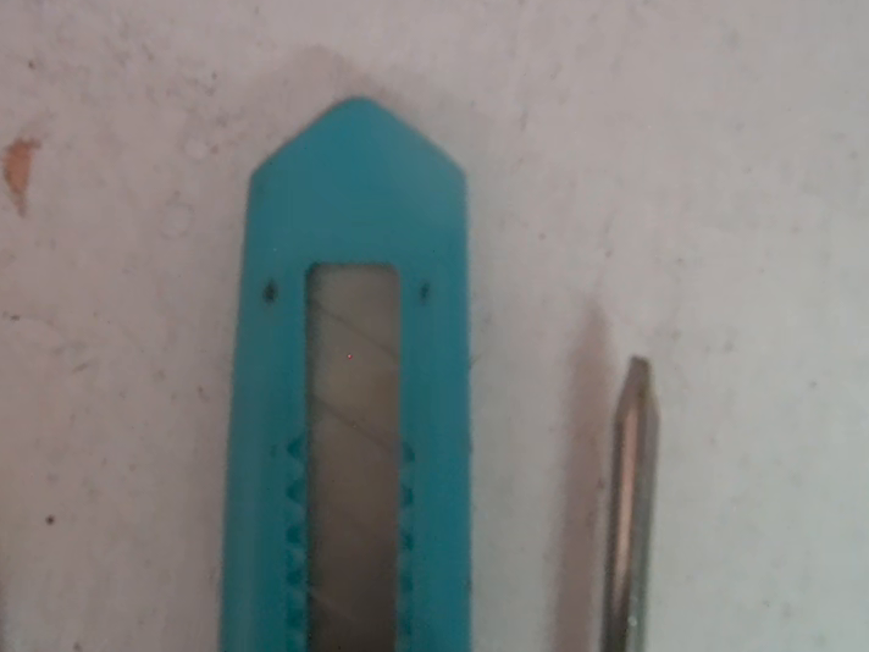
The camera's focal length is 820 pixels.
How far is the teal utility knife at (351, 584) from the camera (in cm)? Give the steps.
Physical span: about 2.5 cm
Opposite edges: (223, 582), (469, 586)
Span in pixels = sqrt((469 - 223)^2 + (586 - 582)^2) = 246 px
Depth = focal length * physical span / span in pixels = 820 * 2.5 / 246 = 8.3 cm
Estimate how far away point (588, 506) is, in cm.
9.8
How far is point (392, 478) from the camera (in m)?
0.088
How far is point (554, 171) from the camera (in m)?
0.097
